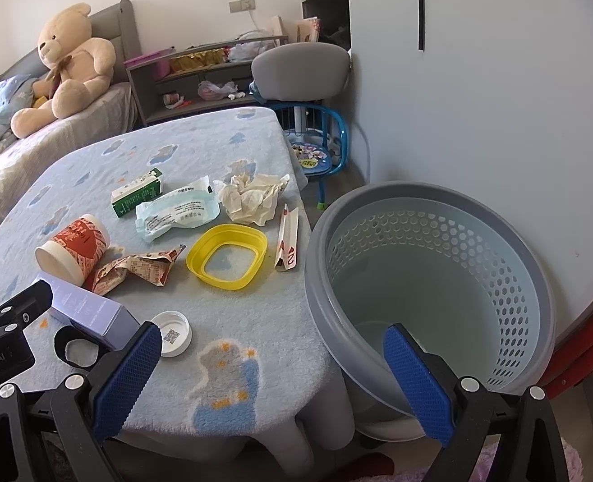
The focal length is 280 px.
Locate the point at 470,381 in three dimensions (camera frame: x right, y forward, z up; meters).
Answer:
(0.057, 0.067, -0.044)

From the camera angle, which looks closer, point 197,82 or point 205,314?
point 205,314

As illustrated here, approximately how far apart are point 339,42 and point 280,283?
148.1 cm

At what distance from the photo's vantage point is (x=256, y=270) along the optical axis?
25.0cm

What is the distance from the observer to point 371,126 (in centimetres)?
84.4

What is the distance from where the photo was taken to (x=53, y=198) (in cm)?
40.8

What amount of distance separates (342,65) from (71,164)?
925 millimetres

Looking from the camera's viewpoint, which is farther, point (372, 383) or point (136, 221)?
point (136, 221)

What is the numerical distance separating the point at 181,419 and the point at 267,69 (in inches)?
38.47

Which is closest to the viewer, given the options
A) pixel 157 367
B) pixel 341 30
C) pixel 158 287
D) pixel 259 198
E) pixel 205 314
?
pixel 157 367

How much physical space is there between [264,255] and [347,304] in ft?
0.607

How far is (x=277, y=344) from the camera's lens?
0.202 m

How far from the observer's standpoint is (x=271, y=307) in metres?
0.227

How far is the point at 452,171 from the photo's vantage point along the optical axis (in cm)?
46.6

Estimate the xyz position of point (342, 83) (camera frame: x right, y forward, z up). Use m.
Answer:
(0.183, 0.922, 0.597)

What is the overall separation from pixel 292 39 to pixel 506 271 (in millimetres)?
1918

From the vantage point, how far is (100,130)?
3.302ft

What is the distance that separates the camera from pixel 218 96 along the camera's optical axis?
122.7 cm

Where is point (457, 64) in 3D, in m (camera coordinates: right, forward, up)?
(0.294, 0.357, 0.313)

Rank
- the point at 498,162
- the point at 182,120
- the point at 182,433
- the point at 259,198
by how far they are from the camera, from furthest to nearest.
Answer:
the point at 182,120 → the point at 498,162 → the point at 259,198 → the point at 182,433

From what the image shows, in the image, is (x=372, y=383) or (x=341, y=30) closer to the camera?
(x=372, y=383)

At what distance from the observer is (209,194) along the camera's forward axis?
0.311 metres

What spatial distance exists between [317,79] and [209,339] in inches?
37.52
